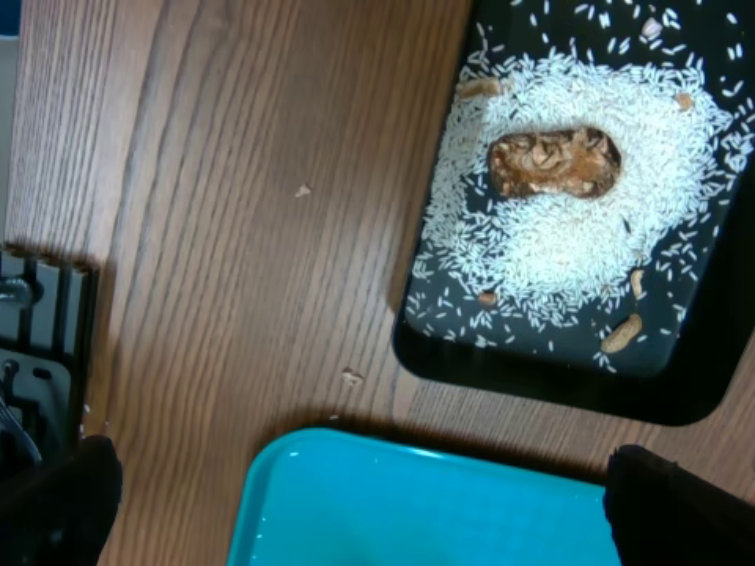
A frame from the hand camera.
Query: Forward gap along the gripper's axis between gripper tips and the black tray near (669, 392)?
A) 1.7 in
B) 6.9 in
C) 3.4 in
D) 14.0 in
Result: B
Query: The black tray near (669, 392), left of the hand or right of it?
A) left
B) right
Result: B
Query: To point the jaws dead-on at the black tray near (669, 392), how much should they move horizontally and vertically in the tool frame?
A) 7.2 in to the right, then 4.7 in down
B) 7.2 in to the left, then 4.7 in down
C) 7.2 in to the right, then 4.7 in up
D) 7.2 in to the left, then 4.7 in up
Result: A
